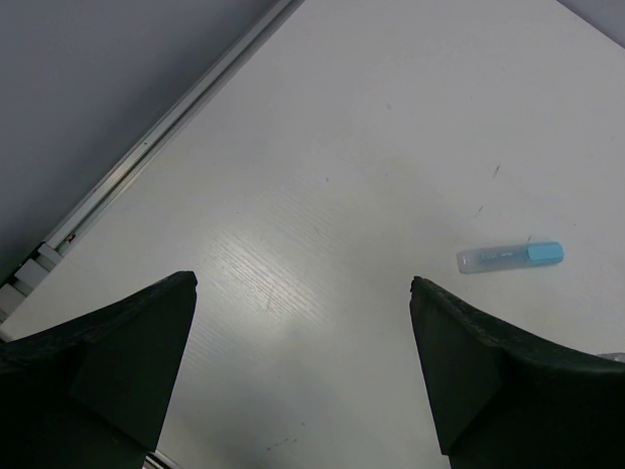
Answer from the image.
[request] Compare the depth of the surface at 541,454 and the surface at 281,233; which is closer to the camera?
[reply] It's the surface at 541,454.
[request] Tell me whether the blue-capped stick seen at 510,257 is closer to the camera than the surface at 120,375.
[reply] no
[request] Would you say the surface at 367,27 lies more than 30 inches from where the camera is?
[reply] no
